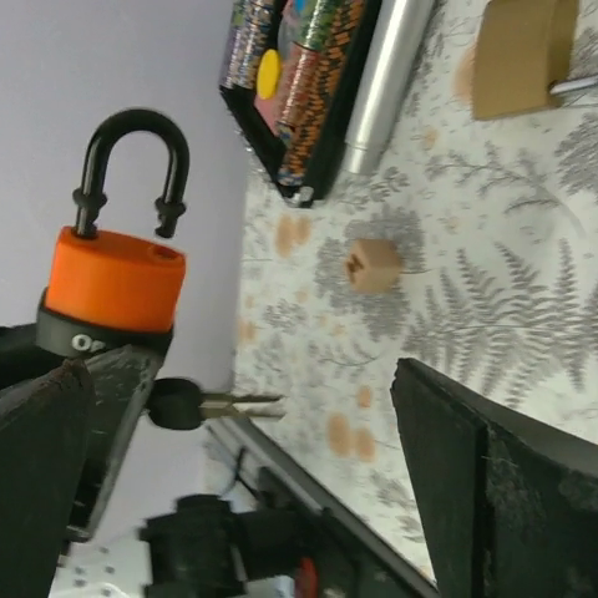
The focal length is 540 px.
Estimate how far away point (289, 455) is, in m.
0.57
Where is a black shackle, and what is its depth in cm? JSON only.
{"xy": [140, 118], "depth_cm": 15.6}
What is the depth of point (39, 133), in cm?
67.2
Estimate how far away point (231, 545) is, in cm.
47.1
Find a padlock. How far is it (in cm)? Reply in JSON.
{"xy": [528, 28], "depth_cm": 27.9}
